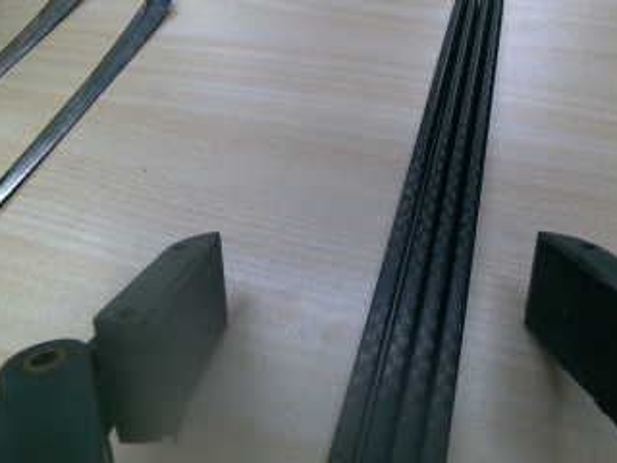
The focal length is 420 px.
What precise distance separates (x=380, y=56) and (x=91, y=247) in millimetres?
115

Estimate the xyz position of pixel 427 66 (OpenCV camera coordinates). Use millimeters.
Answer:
(43, -59, 148)

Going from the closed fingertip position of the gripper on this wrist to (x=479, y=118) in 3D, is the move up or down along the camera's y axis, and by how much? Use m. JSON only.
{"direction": "up", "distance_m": 0.043}

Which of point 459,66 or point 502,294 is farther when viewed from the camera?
point 459,66

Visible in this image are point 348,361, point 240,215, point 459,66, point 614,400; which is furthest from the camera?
point 459,66

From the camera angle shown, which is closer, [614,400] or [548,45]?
[614,400]

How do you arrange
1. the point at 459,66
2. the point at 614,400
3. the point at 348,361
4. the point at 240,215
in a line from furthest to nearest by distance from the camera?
the point at 459,66
the point at 240,215
the point at 348,361
the point at 614,400

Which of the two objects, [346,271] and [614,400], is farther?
[346,271]

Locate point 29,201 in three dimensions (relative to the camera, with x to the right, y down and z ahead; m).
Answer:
(-0.083, -0.009, 0.131)

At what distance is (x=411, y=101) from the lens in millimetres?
140

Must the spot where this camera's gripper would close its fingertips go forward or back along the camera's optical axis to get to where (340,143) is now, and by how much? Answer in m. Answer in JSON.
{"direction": "forward", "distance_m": 0.022}

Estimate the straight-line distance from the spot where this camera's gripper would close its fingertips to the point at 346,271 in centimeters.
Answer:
0.8

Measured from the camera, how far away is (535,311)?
9.4cm

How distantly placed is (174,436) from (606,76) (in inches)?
6.88

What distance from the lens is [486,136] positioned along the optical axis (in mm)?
130

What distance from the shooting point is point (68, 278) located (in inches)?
4.62

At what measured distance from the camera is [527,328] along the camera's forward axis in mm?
100

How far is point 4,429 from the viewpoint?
0.152ft

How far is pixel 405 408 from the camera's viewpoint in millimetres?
93

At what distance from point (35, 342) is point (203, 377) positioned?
4.4cm

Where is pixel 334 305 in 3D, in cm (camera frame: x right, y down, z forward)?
(0.7, 1.9, 10.8)

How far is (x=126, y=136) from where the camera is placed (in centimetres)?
14.1

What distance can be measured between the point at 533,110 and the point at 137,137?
0.131m

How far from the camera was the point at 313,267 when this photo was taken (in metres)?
0.113

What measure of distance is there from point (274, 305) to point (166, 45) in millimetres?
114

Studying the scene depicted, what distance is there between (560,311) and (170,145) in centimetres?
11.9

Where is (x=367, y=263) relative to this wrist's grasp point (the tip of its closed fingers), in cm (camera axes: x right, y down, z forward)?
(-0.1, 0.2, 0.1)
